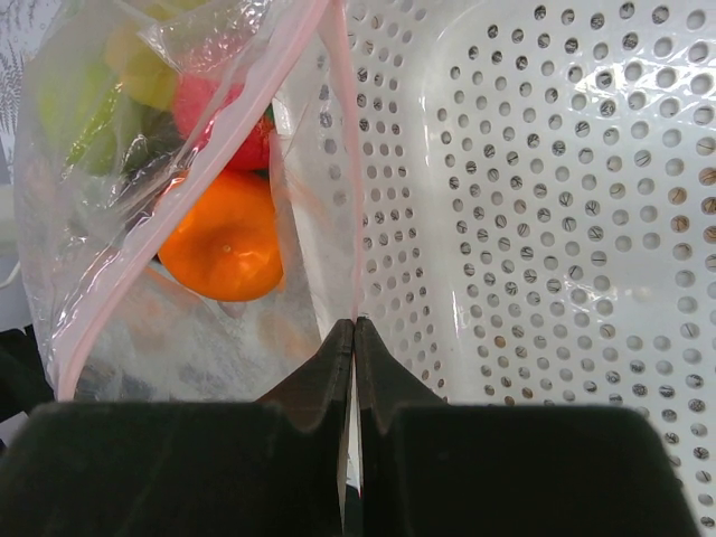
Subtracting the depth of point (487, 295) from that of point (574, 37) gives -2 inches.
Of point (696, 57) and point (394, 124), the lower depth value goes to point (696, 57).
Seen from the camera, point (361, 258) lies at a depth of 8 inches.
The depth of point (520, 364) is 9 inches.
